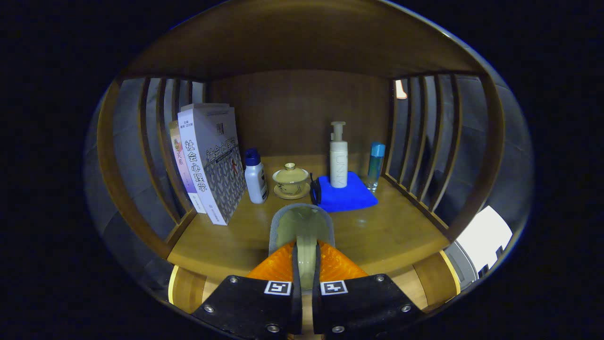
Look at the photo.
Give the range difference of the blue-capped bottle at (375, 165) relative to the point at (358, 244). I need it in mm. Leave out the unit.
127

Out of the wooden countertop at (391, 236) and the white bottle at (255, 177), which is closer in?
wooden countertop

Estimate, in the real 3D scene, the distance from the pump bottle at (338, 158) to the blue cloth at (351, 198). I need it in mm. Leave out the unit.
109

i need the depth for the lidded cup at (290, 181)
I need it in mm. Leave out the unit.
329

